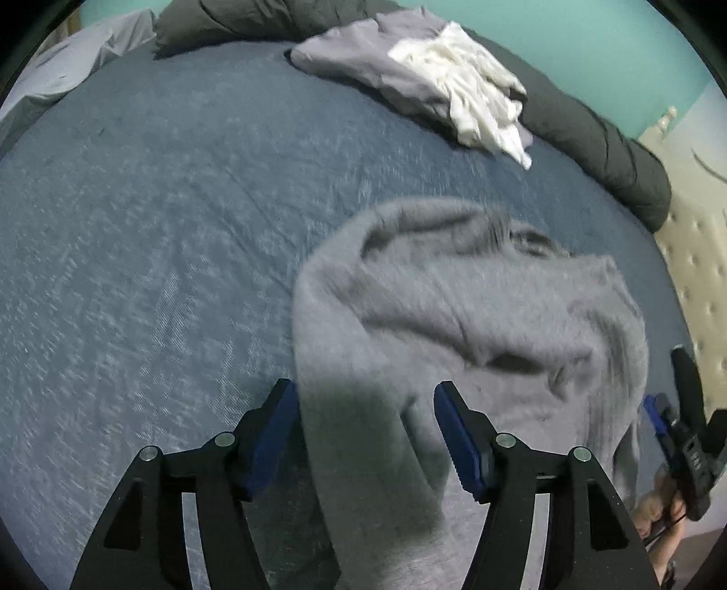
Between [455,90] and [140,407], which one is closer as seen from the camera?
[140,407]

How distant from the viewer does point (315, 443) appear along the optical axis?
0.129 meters

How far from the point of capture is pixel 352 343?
0.523ft

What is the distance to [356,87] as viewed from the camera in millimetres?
356

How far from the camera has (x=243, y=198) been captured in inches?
8.15

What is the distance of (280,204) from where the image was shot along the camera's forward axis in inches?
8.47

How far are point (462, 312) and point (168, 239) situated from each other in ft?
0.729

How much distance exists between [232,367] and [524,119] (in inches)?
31.13

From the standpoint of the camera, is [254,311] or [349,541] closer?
[349,541]

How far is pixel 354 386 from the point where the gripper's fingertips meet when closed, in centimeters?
1.7

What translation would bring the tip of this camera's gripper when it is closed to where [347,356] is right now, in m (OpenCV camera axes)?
(-0.008, -0.007, 0.024)

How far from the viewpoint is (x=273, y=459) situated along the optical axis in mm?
79

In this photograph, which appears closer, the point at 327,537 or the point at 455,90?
the point at 327,537

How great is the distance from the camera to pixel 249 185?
21.5 centimetres

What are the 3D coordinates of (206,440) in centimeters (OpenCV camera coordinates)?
(-9.3, 8.0, 13.4)

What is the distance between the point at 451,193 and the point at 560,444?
0.285 metres

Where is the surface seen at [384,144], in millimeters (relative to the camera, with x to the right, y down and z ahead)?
(26, -196, 295)

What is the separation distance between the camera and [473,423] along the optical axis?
85 millimetres

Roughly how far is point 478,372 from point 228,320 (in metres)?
0.179

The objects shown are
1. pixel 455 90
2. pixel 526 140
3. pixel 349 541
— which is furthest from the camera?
pixel 526 140

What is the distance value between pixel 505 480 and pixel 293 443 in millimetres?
129

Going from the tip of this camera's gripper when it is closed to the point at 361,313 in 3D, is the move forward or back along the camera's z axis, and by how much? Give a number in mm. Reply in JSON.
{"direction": "forward", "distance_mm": 47}

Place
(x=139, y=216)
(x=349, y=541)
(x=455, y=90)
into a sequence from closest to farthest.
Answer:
(x=349, y=541), (x=139, y=216), (x=455, y=90)

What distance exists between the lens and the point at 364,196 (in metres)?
0.245

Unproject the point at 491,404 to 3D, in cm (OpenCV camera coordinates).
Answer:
(9.6, 7.3, 18.5)

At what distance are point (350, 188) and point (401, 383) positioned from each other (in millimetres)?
180

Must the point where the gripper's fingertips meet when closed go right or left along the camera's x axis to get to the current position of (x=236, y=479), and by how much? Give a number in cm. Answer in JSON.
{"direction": "left", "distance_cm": 3.5}
